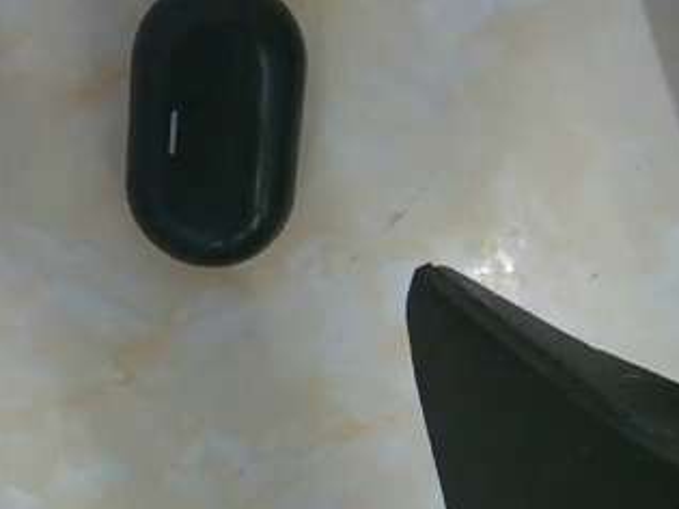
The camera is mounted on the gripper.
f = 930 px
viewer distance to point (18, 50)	8.7 in
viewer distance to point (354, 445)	10.0 in
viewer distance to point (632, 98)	8.8 in
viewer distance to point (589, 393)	4.3 in
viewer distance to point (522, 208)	9.1 in
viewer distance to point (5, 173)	9.1 in
